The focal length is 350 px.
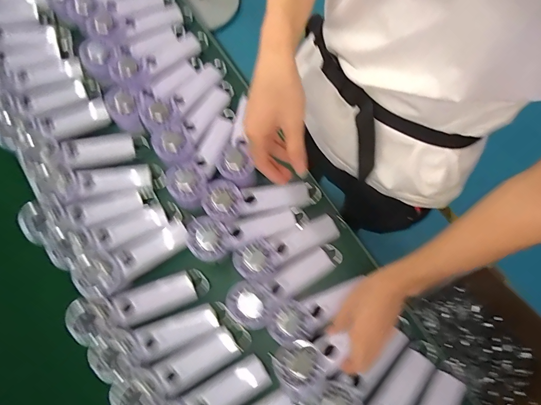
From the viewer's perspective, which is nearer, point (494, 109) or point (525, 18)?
point (525, 18)

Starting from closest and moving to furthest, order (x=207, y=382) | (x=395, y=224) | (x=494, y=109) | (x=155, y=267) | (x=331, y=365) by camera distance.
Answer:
(x=494, y=109)
(x=331, y=365)
(x=207, y=382)
(x=155, y=267)
(x=395, y=224)

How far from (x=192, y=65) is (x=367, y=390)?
0.648m

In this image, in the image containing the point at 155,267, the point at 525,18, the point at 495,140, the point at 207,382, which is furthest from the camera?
the point at 155,267

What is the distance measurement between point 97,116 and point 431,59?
609 millimetres

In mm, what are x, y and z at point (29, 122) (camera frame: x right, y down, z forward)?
(-424, -142, 667)

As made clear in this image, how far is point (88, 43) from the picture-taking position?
67.7 cm

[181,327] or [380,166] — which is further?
[181,327]

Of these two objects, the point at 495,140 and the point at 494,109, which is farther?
the point at 495,140

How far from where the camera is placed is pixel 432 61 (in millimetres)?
292

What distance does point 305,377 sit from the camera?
0.448 m

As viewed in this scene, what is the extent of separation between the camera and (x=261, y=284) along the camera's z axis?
1.765 ft

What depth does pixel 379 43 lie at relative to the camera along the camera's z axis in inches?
12.69

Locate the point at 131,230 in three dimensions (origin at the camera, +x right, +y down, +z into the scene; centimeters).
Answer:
(-23.0, 4.7, 61.0)

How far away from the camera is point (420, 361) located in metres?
0.516

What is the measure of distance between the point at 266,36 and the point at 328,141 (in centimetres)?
16.8

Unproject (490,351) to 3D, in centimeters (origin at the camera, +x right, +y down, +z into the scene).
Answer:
(65.5, 44.3, 96.7)

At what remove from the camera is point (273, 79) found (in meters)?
0.352

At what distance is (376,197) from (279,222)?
296 mm

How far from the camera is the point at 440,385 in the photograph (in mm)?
501

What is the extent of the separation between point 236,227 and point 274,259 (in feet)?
0.273

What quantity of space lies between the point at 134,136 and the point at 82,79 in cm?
17.3

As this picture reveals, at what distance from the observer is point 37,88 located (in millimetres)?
697
